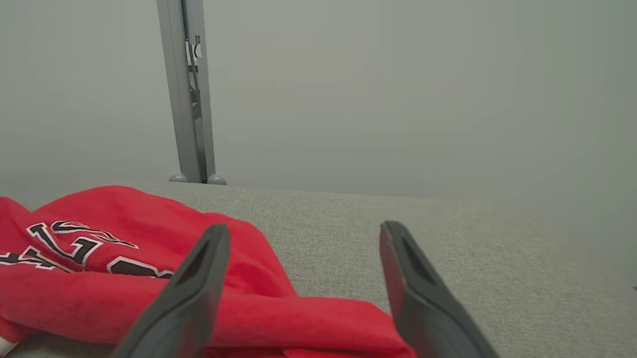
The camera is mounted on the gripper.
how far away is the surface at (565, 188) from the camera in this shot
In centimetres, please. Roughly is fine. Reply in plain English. The surface at (565, 188) has a depth from the camera of 69 centimetres.
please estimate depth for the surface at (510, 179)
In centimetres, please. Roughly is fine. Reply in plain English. In camera coordinates, the surface at (510, 179) has a depth of 70 centimetres.
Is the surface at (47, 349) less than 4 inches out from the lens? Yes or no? No.
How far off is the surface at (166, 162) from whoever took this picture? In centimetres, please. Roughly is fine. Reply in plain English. From the lens, the surface at (166, 162) is about 72 centimetres away.
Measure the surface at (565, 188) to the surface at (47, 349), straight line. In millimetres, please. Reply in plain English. As the crow flies, the surface at (565, 188) to the surface at (47, 349) is 786 millimetres.
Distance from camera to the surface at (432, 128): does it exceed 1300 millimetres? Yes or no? No.
